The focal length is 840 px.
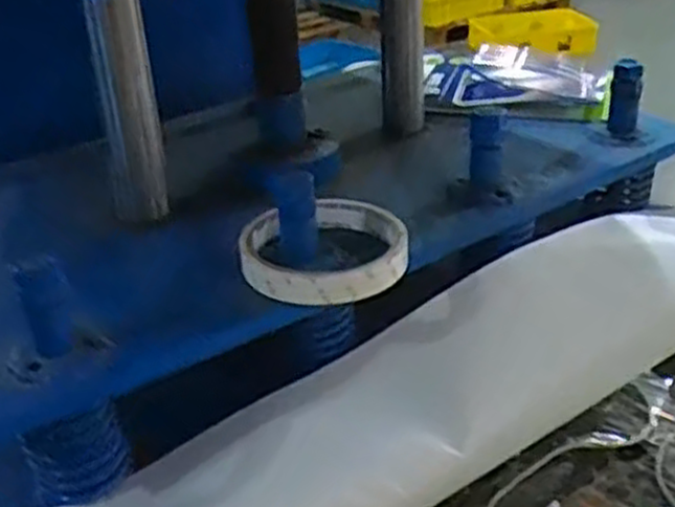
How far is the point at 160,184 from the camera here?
49.2cm

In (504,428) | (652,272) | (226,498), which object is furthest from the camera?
(652,272)

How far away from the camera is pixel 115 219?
0.495 metres

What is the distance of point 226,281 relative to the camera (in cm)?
43.0

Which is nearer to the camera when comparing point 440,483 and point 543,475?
point 440,483

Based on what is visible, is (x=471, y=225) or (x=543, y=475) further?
(x=543, y=475)

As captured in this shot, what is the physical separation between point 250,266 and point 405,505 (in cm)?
14.4

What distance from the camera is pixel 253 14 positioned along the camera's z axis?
0.498 metres

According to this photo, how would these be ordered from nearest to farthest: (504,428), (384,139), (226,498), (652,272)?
1. (226,498)
2. (504,428)
3. (652,272)
4. (384,139)

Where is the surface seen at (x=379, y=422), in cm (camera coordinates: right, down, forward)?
(2.1, 8.6, 42.9)

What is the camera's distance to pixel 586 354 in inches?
19.49

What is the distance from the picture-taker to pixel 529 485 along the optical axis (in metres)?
0.612

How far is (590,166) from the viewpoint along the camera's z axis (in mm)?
541

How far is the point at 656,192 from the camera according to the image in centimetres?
60.1

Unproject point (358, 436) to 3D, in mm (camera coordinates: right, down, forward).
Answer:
(11, 92, 423)

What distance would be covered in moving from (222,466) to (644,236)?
0.306 metres

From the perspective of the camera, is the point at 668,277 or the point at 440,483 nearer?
the point at 440,483

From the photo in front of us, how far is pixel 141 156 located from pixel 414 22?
0.694 ft

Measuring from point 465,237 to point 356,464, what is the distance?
14.9cm

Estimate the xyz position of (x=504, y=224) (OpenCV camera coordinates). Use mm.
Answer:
(99, -17, 499)

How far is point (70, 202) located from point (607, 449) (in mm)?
430

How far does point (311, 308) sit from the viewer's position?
41.6 centimetres

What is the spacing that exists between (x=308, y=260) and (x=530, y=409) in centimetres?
14.9
